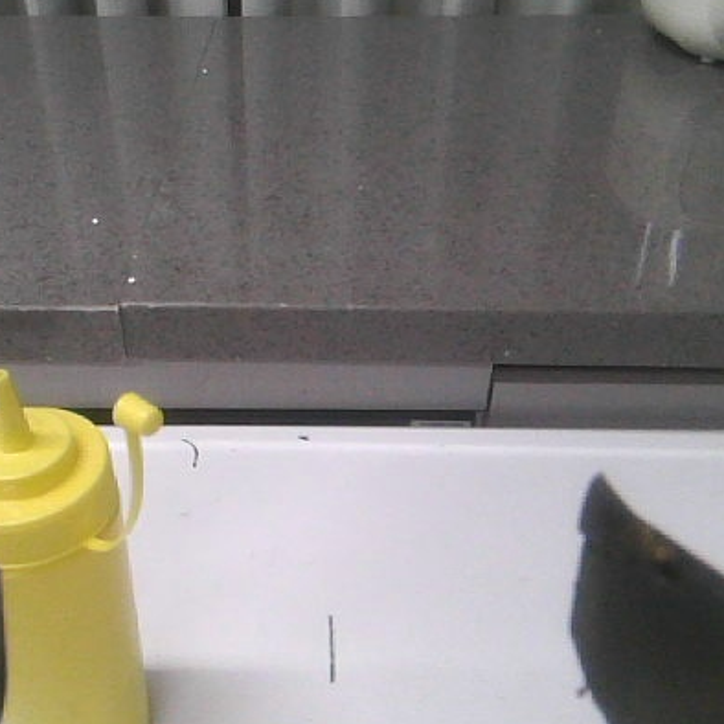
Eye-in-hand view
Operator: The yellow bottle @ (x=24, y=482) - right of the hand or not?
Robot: no
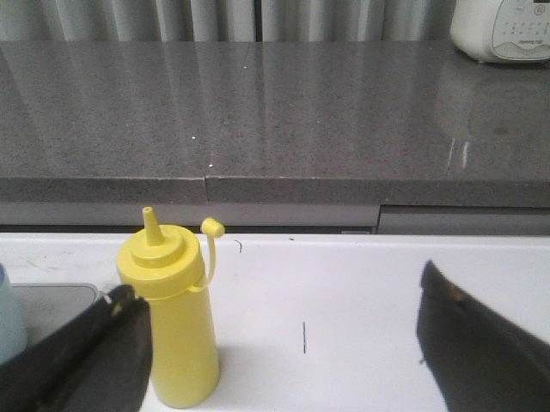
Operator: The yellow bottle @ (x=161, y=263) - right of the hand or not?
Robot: no
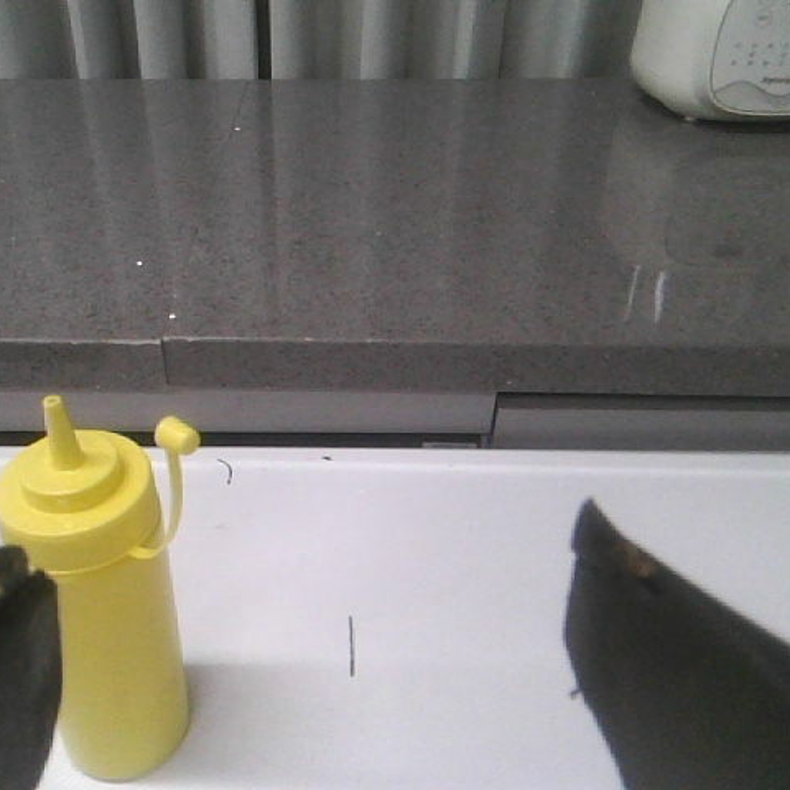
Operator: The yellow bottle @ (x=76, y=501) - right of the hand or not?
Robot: no
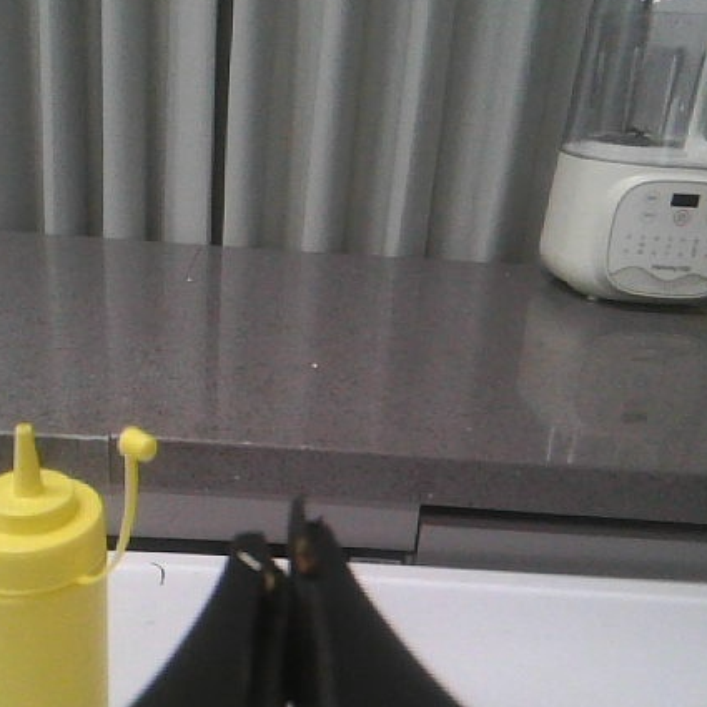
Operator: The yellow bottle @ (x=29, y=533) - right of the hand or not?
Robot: no
